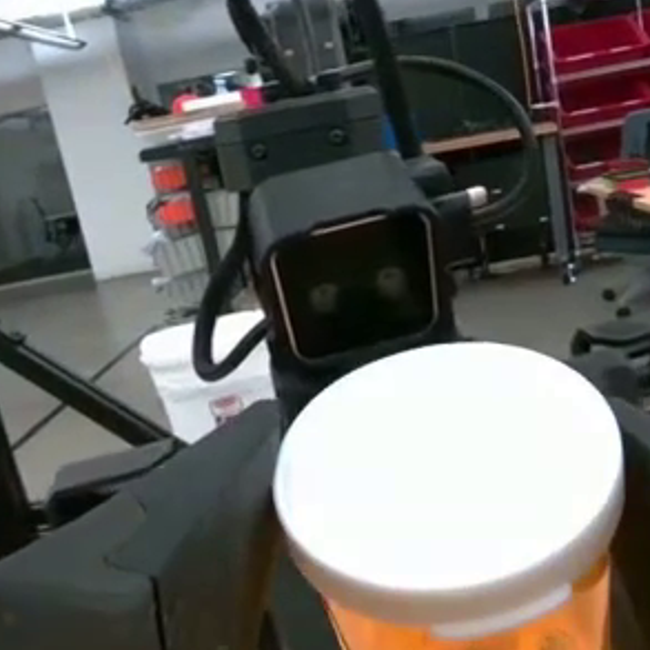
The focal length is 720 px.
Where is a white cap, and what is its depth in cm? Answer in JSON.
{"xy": [451, 482], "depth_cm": 8.7}
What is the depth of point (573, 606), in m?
0.08
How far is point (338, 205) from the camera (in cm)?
19.3
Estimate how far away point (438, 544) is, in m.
0.08
